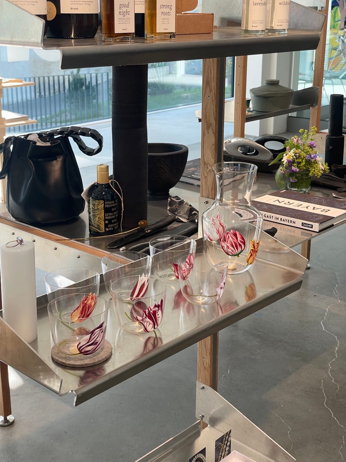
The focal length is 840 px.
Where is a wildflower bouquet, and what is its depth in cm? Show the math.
Pixel: (301, 161)
Opposite edges: (296, 190), (305, 129)
Apparent size = sqrt((305 - 296)^2 + (190 - 129)^2) = 62 px
Actual size ≈ 18.6 cm
Distance = focal length * actual size / apparent size = 840 * 18.6 / 62 = 252.0 cm
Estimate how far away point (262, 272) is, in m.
1.798
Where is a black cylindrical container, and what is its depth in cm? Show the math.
Pixel: (131, 139)
Opposite edges: (128, 65), (133, 226)
Apparent size = sqrt((133 - 128)^2 + (226 - 65)^2) = 161 px
Actual size ≈ 38.3 cm
Distance = focal length * actual size / apparent size = 840 * 38.3 / 161 = 199.8 cm
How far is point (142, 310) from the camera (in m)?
1.544
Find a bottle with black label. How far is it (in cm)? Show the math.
Pixel: (103, 206)
Opposite edges: (101, 163), (103, 234)
Apparent size = sqrt((103 - 101)^2 + (234 - 163)^2) = 71 px
Actual size ≈ 17.1 cm
Distance = focal length * actual size / apparent size = 840 * 17.1 / 71 = 202.3 cm
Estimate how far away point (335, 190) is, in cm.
256.6
